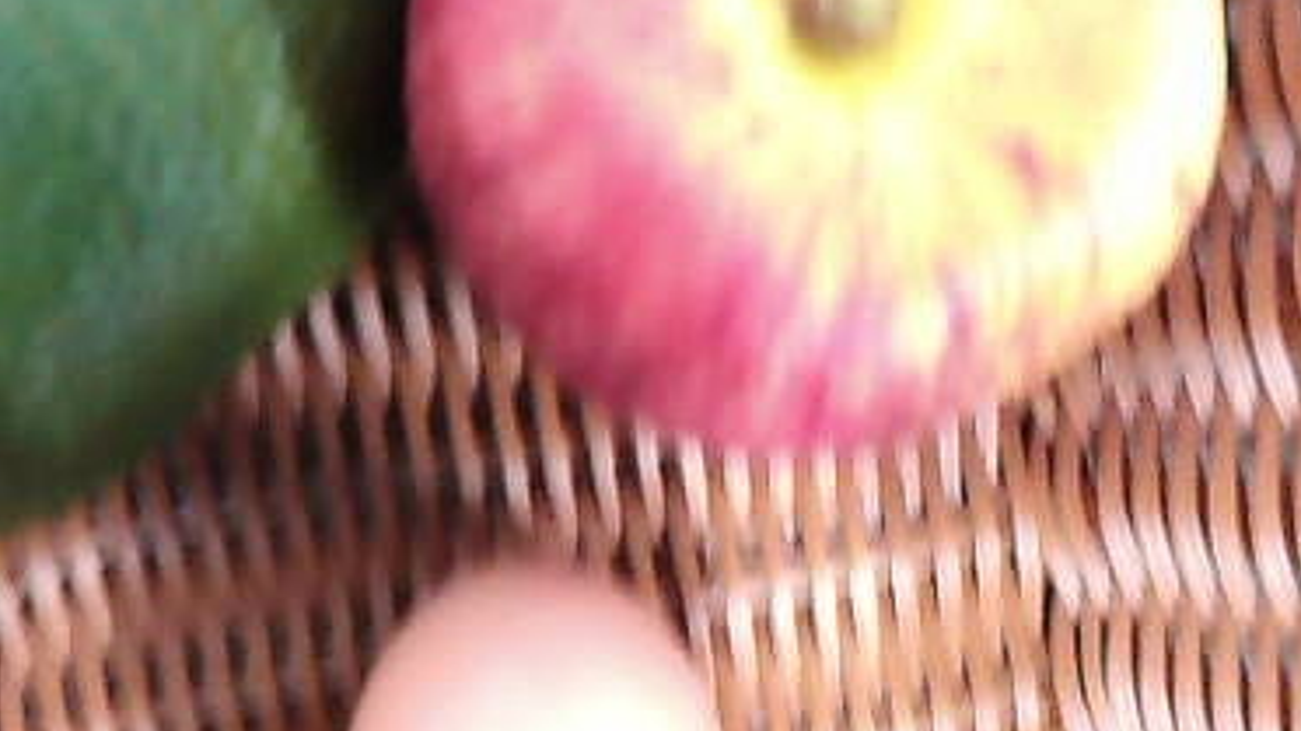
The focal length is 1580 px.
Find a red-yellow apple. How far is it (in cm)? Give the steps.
Position in the image: (816, 12)
Edges: (410, 48), (1222, 48)
Apparent span = 1222 − 410 = 812 px
Actual span ≈ 6.1 cm
Depth = focal length × actual span ÷ apparent span = 1580 × 6.1 ÷ 812 = 11.9 cm
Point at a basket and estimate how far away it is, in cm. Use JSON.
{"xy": [1222, 624], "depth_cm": 16.8}
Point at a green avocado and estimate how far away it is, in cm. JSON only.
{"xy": [54, 134], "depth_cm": 13.0}
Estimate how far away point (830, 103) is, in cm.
11.5
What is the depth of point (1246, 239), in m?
0.154
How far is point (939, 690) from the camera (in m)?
0.194
